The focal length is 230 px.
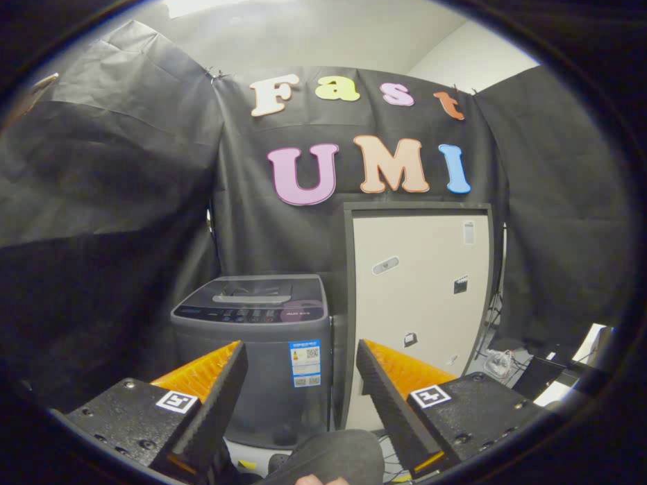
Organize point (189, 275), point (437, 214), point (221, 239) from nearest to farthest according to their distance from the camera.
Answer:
point (437, 214) < point (189, 275) < point (221, 239)

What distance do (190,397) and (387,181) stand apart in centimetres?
88.9

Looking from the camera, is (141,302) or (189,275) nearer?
(141,302)

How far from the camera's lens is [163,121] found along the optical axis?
1.516 feet

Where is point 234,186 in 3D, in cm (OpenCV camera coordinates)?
(-32.8, -24.5, 78.1)

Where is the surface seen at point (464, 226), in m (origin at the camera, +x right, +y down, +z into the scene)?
(0.238, -0.033, 0.330)

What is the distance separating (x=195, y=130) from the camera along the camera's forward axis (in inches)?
25.21

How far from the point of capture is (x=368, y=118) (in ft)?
2.73

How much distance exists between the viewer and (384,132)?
833 millimetres

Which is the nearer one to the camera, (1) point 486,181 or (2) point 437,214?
(2) point 437,214

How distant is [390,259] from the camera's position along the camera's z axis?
0.32 meters

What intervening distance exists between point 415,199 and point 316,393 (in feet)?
2.66

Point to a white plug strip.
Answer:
(500, 362)

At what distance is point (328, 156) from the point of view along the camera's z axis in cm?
81.3

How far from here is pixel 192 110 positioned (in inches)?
24.10

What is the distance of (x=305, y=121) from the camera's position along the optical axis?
0.81 metres

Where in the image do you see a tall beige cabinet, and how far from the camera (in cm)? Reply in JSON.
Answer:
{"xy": [420, 300], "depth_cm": 32.0}

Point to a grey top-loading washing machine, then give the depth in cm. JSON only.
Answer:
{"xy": [264, 371], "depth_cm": 28.3}

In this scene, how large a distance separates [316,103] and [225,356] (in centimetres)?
105.3

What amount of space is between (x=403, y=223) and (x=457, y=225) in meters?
0.10
